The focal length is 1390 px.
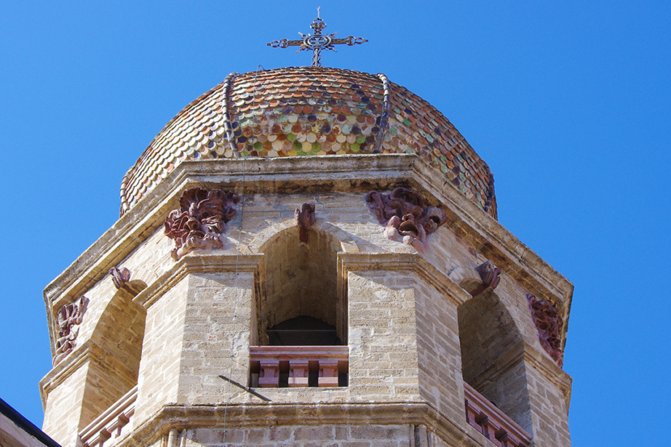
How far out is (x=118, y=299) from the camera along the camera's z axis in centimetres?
1388

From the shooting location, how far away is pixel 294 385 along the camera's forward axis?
11553 millimetres

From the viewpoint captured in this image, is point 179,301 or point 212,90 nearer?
point 179,301

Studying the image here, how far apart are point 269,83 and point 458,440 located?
5.78 meters

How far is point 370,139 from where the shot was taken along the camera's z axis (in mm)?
14691

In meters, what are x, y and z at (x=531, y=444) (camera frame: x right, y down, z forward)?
(1.73, 1.95, 12.25)

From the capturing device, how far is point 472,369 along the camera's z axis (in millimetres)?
13743

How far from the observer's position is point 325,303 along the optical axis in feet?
46.6

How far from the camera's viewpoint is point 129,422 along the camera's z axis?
38.5ft

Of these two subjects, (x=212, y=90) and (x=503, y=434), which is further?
(x=212, y=90)

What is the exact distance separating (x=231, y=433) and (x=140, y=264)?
11.0 feet

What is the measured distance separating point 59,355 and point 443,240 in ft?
13.1

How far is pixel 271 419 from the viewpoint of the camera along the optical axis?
35.9 ft

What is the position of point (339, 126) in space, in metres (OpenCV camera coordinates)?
(0.04, -1.04, 14.78)

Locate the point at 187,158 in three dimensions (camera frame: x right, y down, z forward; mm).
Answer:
(-1587, -702, 14910)

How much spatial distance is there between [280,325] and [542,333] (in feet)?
8.74

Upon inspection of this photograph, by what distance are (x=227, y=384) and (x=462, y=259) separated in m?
3.26

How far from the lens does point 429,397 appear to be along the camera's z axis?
1132cm

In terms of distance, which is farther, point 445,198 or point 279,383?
point 445,198

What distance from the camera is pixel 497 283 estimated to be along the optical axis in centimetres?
1361

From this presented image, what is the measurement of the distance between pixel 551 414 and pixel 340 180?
9.89 feet
